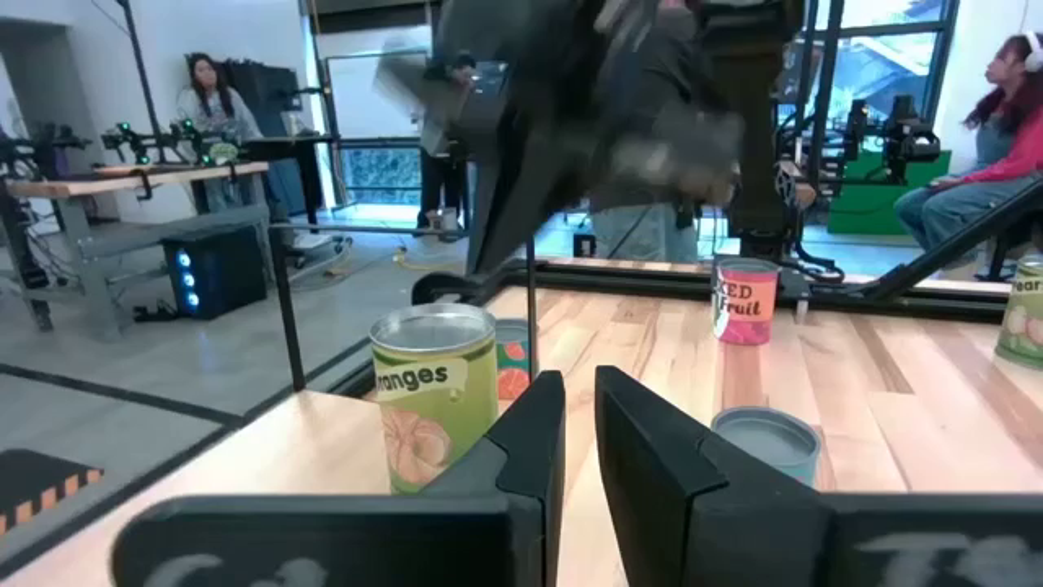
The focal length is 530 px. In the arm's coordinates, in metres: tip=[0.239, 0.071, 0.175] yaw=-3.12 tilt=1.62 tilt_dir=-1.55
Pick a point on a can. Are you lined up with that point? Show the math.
Can: pixel (432, 339)
Spot straight below the gripper: below the image
Offset right in the image ~ -0.061 m
Offset up in the image ~ 0.155 m
Image right, in the arm's axes = (cos(yaw), sin(yaw)) = (cos(-3.12), sin(-3.12)) = (-1.000, -0.022)
Image up, in the arm's axes = (-sin(yaw), cos(yaw)) = (0.022, -1.000)
Move = offset right * image right + offset up * image up = -0.061 * (-1.000, -0.022) + 0.155 * (0.022, -1.000) = (0.064, -0.154) m
New position = tip + move = (0.239, 0.071) + (0.064, -0.154) = (0.303, -0.083) m
Distance to move = sqrt(0.064**2 + (-0.154)**2) = 0.167 m
Lined up (within 0.02 m)? 0.167 >= 0.02, so no
